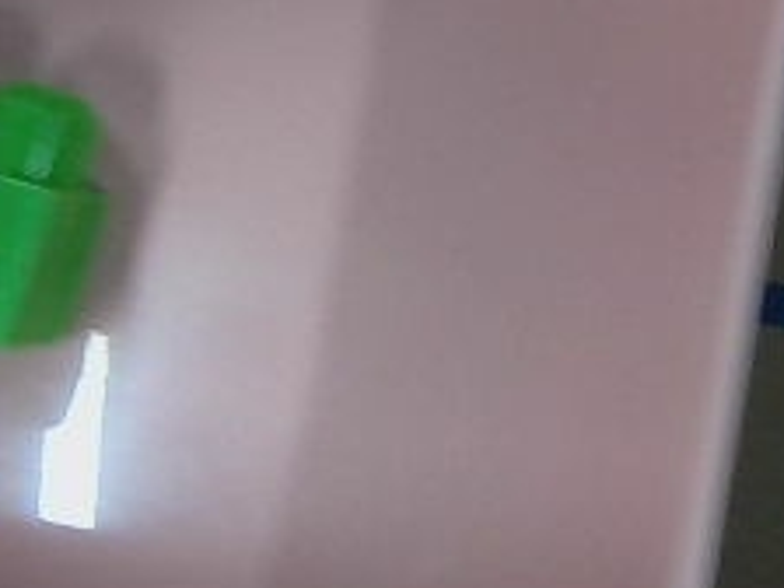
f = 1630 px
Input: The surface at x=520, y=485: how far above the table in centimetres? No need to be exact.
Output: roughly 0cm
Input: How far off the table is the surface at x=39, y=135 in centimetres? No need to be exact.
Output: roughly 3cm
